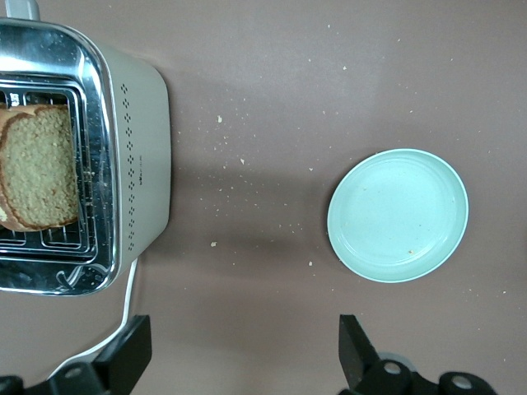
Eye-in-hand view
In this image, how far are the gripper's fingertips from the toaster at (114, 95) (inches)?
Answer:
Around 9 inches.
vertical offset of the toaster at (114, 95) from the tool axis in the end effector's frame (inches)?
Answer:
6 inches up.
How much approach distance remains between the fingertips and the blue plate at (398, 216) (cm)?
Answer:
Around 31 centimetres.
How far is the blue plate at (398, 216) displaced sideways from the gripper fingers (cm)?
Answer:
20 centimetres right.
